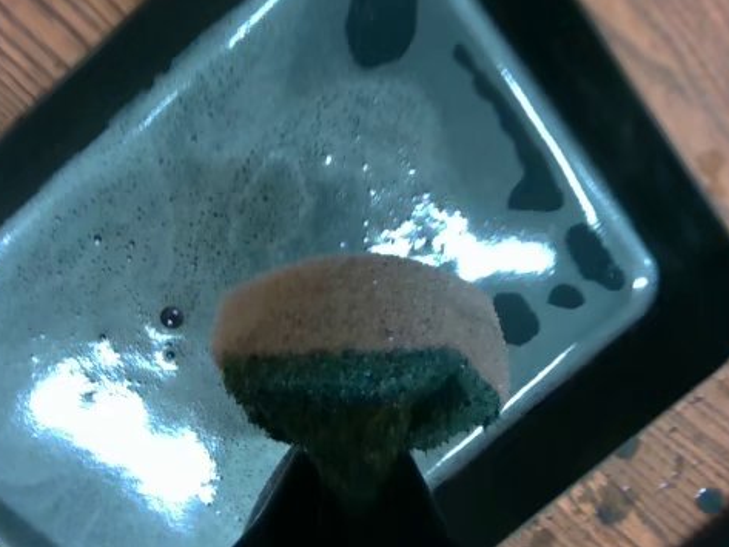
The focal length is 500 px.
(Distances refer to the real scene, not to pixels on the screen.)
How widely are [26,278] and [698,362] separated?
219 millimetres

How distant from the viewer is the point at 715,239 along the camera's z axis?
0.155 m

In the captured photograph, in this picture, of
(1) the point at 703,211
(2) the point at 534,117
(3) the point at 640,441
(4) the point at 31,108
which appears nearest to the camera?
(4) the point at 31,108

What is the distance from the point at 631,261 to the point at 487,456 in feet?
0.294

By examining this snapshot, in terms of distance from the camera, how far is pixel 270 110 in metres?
0.160

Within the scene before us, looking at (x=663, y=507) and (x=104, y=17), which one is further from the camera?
(x=663, y=507)

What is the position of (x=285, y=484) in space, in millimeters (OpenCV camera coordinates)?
(-11, 29, 69)

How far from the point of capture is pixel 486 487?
0.179 metres

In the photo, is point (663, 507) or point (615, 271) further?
point (663, 507)

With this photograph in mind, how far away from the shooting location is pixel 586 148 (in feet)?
0.560

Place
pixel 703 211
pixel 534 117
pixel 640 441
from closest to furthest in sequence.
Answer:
1. pixel 703 211
2. pixel 534 117
3. pixel 640 441

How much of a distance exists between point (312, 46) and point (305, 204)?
5.0cm

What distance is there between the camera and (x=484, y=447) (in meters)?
0.192

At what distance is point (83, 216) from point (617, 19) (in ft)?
0.630

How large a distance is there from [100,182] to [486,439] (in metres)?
0.164

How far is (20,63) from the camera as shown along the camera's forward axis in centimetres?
15.4

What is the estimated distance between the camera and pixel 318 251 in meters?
0.171

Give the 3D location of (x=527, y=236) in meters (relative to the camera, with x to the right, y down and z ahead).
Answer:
(0.058, -0.013, 0.179)

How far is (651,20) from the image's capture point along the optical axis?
176 mm

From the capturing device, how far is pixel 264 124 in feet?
0.527

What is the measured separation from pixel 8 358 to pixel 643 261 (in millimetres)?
226

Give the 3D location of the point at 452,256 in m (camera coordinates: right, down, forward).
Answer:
(0.031, -0.006, 0.177)

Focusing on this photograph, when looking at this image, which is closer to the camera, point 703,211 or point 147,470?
point 703,211
